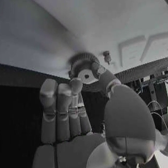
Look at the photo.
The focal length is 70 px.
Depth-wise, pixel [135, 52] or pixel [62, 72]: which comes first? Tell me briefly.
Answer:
Pixel [135, 52] sits closer.
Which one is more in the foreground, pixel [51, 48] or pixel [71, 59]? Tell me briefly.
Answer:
pixel [51, 48]
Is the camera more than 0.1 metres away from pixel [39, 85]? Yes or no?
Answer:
Yes.
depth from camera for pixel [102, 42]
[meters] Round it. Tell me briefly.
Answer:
Approximately 0.11 metres.
